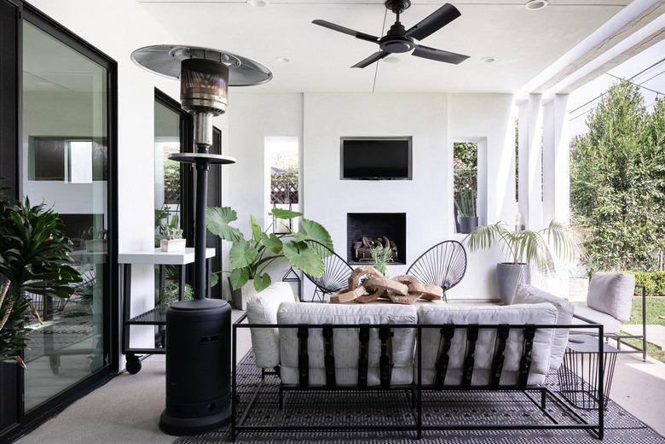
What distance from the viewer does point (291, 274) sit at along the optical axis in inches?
245

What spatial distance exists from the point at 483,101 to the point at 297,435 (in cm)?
535

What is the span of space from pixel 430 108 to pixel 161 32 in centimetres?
358

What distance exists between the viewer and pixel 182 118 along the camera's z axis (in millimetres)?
4664

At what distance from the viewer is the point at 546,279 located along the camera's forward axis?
616 centimetres

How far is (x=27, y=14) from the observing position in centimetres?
242

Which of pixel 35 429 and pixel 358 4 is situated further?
pixel 358 4

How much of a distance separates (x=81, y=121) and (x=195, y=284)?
1.40 m

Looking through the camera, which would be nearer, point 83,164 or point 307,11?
point 83,164

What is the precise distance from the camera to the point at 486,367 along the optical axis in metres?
2.32

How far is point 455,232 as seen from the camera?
6.67 m

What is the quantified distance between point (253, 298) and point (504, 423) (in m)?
1.52

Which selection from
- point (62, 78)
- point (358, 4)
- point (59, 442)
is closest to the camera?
point (59, 442)

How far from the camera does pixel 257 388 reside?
293cm

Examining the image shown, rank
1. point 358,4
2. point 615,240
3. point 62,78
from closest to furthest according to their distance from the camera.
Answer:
1. point 62,78
2. point 358,4
3. point 615,240

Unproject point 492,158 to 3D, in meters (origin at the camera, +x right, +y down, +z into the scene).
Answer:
(2.22, -0.88, 6.29)

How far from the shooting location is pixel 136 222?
11.9 feet

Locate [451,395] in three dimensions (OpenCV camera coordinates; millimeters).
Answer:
(757, 1104, 2875)

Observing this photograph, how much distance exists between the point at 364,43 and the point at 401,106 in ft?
6.13

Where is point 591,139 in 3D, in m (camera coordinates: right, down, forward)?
(3.89, -1.24, 6.79)

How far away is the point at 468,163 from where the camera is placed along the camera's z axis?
7.50 meters

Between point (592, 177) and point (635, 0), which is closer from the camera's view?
point (635, 0)

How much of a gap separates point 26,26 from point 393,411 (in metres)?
2.95
